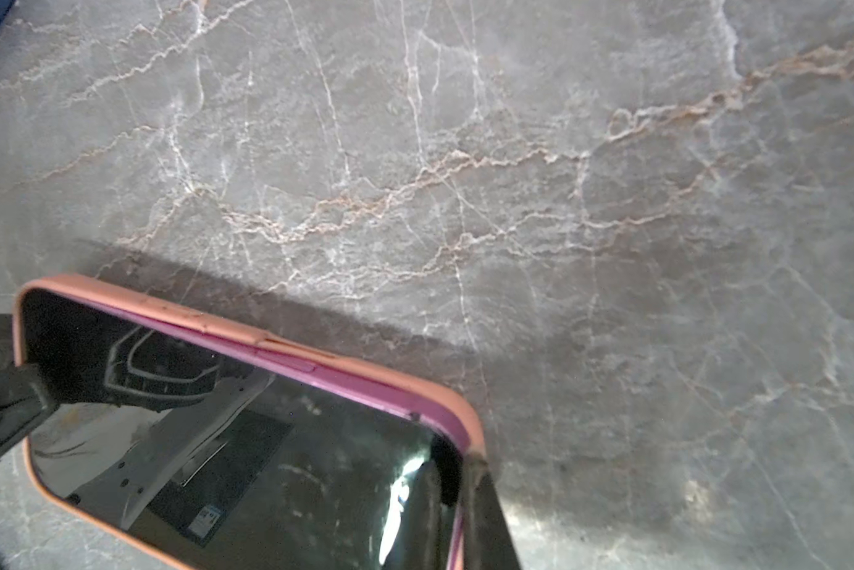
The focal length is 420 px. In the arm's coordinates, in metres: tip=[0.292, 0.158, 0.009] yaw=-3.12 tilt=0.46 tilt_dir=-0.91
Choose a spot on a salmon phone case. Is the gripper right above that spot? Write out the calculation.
Salmon phone case: at (149, 300)
Going straight down, the gripper lands at: (462, 442)
Gap right in the picture ~ -0.097 m
Gap up in the picture ~ 0.031 m
Picture right, in the arm's axes = (cos(yaw), sin(yaw)) = (cos(-3.12), sin(-3.12)) = (-1.000, -0.022)
Picture up, in the arm's axes = (-sin(yaw), cos(yaw)) = (0.022, -1.000)
Move = gap right * picture right + gap up * picture up = -0.097 * (-1.000, -0.022) + 0.031 * (0.022, -1.000) = (0.098, -0.029) m
New position = tip + move = (0.292, 0.158) + (0.098, -0.029) = (0.390, 0.129) m
Distance to move = sqrt(0.098**2 + (-0.029)**2) = 0.102 m
Lined up (within 0.02 m)? 0.102 >= 0.02, so no
